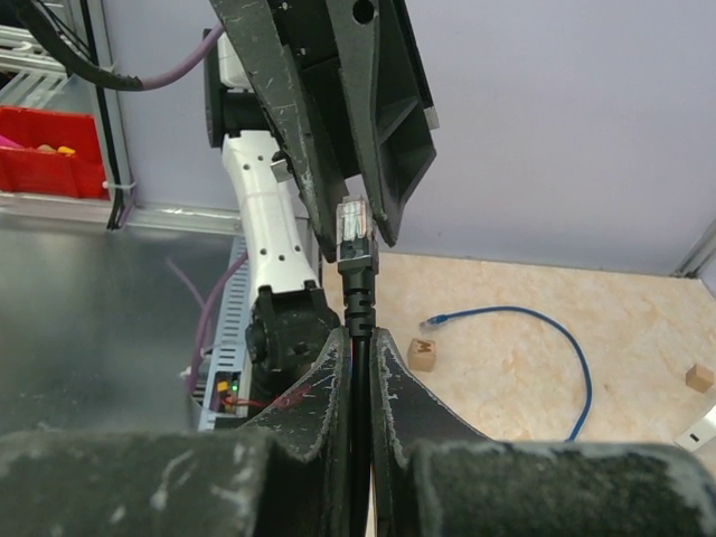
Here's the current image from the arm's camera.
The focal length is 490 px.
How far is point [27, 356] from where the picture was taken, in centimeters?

54.5 centimeters.

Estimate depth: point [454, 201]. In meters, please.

0.788 meters.

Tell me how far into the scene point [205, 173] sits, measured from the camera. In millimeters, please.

731 millimeters.

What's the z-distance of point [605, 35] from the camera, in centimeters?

61.2 centimeters.

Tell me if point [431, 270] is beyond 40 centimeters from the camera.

Yes.

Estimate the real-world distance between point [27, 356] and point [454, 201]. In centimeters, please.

61.4 centimeters.

